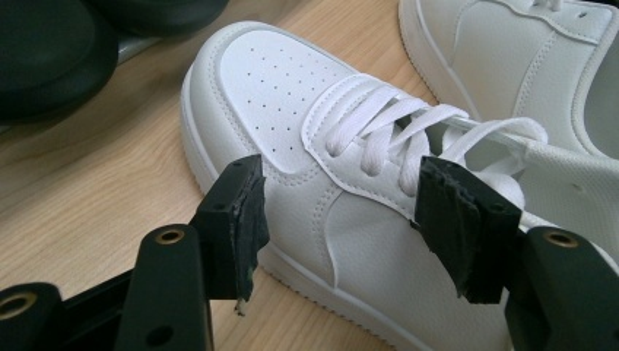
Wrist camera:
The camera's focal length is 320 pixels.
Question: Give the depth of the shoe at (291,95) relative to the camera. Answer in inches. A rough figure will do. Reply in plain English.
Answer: In camera coordinates, the shoe at (291,95) has a depth of 6 inches.

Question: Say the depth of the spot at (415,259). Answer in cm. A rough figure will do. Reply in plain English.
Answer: The spot at (415,259) sits 11 centimetres from the camera.

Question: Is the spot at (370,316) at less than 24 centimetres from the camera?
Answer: Yes.

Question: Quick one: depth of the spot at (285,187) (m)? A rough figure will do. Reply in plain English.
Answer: The camera sees the spot at (285,187) at a depth of 0.13 metres.

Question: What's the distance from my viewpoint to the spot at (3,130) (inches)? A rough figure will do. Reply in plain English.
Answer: The spot at (3,130) sits 6 inches from the camera.

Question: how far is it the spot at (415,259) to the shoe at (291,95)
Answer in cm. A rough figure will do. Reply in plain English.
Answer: The distance separating the spot at (415,259) and the shoe at (291,95) is roughly 8 centimetres.

